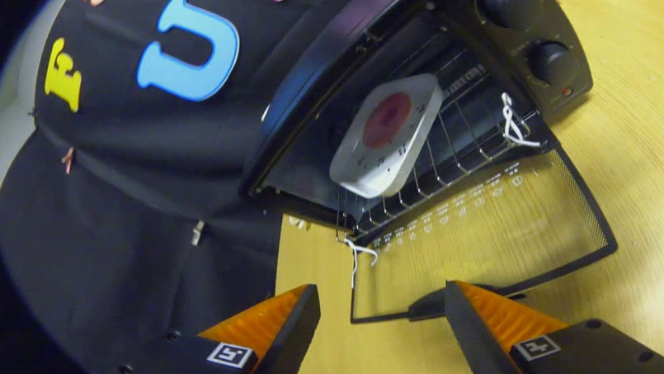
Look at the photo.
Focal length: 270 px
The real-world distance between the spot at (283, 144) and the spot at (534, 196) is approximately 0.224 m.
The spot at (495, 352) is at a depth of 0.063 m.
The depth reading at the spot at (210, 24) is 0.526 m.
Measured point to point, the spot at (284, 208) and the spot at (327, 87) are 0.166 m apart.
